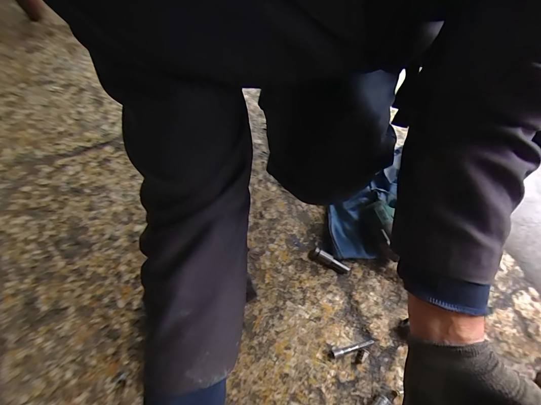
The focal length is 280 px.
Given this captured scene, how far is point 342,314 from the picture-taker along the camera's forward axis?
54.8cm

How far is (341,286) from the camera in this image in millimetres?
568

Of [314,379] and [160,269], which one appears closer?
[160,269]

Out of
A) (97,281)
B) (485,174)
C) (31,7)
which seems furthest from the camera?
(31,7)

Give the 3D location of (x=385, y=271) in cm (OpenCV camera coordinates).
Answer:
(23.8, 14.4, 58.5)

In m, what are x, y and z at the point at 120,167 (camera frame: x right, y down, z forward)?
(-0.347, -0.080, 0.651)

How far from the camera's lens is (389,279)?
0.58m

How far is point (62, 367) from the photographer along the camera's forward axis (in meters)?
0.48

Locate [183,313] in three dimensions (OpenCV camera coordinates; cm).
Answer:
(-7.7, 9.8, 25.1)

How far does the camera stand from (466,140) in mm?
242

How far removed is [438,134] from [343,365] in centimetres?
43.6

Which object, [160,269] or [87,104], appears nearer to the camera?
[160,269]

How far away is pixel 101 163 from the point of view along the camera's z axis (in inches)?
25.81

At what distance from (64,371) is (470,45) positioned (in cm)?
71.0

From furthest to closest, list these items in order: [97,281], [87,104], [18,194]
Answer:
1. [87,104]
2. [18,194]
3. [97,281]

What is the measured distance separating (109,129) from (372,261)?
0.69 m

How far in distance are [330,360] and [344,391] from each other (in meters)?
0.05

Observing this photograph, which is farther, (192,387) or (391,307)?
(391,307)

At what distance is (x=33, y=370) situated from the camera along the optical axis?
477mm

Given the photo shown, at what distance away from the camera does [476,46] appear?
0.23 metres

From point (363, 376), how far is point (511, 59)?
512 millimetres

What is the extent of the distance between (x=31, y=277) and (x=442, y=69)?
0.73m

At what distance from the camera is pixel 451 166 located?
0.25m
